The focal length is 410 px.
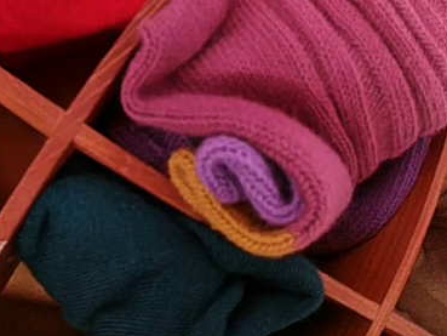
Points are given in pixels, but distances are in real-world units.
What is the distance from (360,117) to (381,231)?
3.8cm

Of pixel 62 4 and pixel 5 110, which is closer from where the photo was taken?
pixel 62 4

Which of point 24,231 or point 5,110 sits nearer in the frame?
point 24,231

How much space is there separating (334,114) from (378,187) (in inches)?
1.31

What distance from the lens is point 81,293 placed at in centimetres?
7.4

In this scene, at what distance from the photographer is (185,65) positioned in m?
0.087

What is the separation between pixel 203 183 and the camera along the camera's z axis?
68mm

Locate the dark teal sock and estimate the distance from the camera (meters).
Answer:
(164,283), 0.077 meters

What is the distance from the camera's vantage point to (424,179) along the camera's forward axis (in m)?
0.101

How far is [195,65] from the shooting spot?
86mm

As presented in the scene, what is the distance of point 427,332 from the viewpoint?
0.314ft

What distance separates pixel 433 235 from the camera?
0.406ft

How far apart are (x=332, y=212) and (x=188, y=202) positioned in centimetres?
2.7

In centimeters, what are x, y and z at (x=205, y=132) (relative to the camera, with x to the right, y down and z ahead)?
(-0.3, -0.6, 7.0)

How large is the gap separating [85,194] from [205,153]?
2.6cm

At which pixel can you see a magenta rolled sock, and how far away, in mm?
(321,65), 81 mm

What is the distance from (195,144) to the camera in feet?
0.251

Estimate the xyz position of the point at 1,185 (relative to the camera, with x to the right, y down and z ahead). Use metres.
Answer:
(-0.062, 0.006, 0.104)
